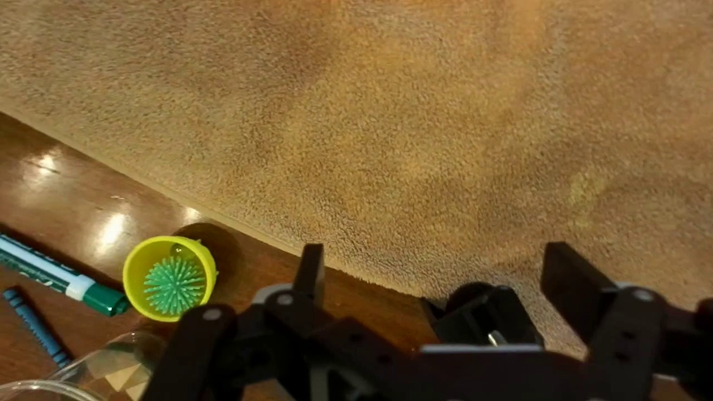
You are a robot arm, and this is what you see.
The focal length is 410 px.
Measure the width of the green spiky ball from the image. 0.038 metres
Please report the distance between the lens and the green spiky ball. 0.272 metres
